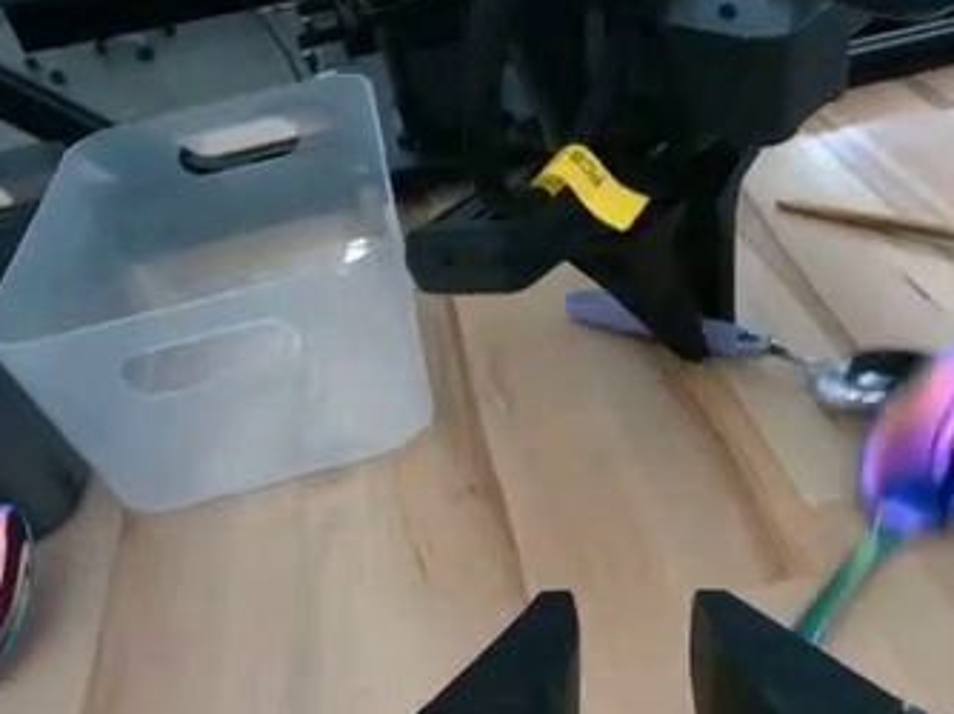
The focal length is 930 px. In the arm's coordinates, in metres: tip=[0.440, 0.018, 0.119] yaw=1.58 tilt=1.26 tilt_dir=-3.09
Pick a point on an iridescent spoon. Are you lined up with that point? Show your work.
Iridescent spoon: at (949, 421)
Going straight down, the gripper lands: below the picture
Offset right in the picture ~ 0.093 m
Offset up in the picture ~ 0.153 m
Picture right, in the arm's axes = (cos(yaw), sin(yaw)) = (cos(1.58), sin(1.58)) = (-0.009, 1.000)
Picture up, in the arm's axes = (-sin(yaw), cos(yaw)) = (-1.000, -0.009)
Move = offset right * picture right + offset up * picture up = 0.093 * (-0.009, 1.000) + 0.153 * (-1.000, -0.009) = (-0.154, 0.092) m
Target = tip + move = (0.440, 0.018) + (-0.154, 0.092) = (0.286, 0.110) m
Length of the move = sqrt((-0.154)**2 + 0.092**2) = 0.179 m
Lined up (within 0.02 m)? 0.179 >= 0.02, so no
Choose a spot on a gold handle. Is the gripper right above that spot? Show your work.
Gold handle: at (861, 218)
Going straight down, the gripper lands: below the picture
Offset right in the picture ~ 0.112 m
Offset up in the picture ~ 0.331 m
Picture right, in the arm's axes = (cos(yaw), sin(yaw)) = (cos(1.58), sin(1.58)) = (-0.009, 1.000)
Picture up, in the arm's axes = (-sin(yaw), cos(yaw)) = (-1.000, -0.009)
Move = offset right * picture right + offset up * picture up = 0.112 * (-0.009, 1.000) + 0.331 * (-1.000, -0.009) = (-0.332, 0.109) m
Target = tip + move = (0.440, 0.018) + (-0.332, 0.109) = (0.108, 0.127) m
Length of the move = sqrt((-0.332)**2 + 0.109**2) = 0.349 m
Lined up (within 0.02 m)? 0.349 >= 0.02, so no
